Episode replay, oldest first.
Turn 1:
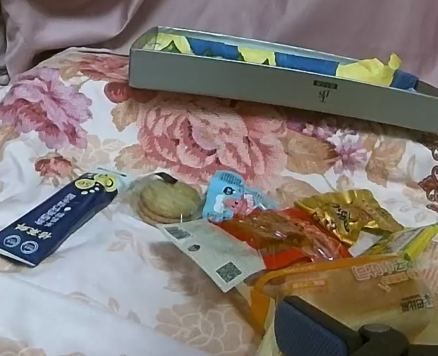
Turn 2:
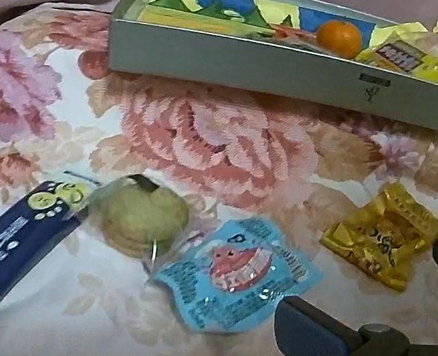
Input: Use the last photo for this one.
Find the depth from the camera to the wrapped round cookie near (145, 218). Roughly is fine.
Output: 26 centimeters
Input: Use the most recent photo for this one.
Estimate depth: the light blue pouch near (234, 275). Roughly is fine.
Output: 25 centimeters
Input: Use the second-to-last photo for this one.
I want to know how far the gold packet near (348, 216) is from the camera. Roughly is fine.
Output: 41 centimeters
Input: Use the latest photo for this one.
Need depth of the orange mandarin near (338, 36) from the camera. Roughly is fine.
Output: 34 centimeters
